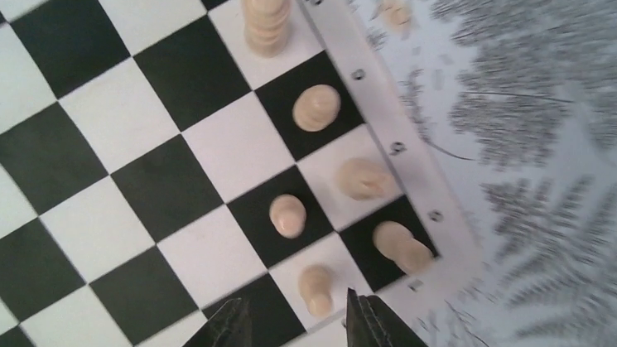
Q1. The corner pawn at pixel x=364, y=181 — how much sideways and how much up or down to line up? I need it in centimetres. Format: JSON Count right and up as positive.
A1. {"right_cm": 2.0, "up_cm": 2.0}

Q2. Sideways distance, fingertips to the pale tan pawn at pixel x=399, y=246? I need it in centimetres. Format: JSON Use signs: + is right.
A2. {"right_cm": 3.7}

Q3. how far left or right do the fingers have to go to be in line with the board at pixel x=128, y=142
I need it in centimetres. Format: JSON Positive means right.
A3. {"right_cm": -7.9}

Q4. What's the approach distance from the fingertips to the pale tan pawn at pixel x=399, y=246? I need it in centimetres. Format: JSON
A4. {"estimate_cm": 5.0}

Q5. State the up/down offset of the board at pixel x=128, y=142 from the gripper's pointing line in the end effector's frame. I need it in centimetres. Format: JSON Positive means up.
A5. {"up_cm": 2.4}

